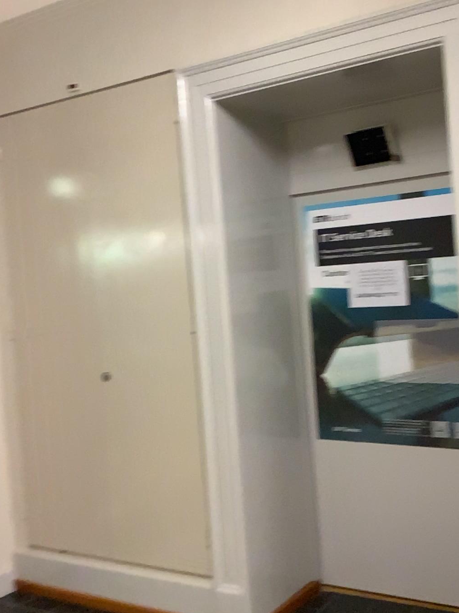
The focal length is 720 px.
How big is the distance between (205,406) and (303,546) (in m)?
0.88

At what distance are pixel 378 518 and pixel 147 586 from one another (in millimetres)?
1151

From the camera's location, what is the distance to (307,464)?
3.54m

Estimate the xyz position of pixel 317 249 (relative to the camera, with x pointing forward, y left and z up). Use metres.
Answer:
(3.58, -0.44, 0.28)

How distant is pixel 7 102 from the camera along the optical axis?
3899 millimetres

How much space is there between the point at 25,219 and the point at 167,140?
1.03 meters

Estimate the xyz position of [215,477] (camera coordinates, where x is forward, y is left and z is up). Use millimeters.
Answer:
(3243, 61, -755)

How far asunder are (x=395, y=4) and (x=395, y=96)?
24.6 inches

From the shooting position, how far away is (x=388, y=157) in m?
3.35

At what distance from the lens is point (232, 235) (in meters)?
3.17

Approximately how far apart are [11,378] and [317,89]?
2244 millimetres

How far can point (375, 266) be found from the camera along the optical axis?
344 centimetres

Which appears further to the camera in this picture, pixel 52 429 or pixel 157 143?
pixel 52 429

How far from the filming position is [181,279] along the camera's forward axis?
3327 mm

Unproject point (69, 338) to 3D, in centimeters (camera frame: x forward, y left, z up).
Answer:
(377, 82, -16)

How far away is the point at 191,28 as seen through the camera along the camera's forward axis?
10.5 feet

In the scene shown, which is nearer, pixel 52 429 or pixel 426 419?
pixel 426 419

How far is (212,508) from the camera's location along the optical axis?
3292mm

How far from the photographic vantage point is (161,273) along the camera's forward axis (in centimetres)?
339

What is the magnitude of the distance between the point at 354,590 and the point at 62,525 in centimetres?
153
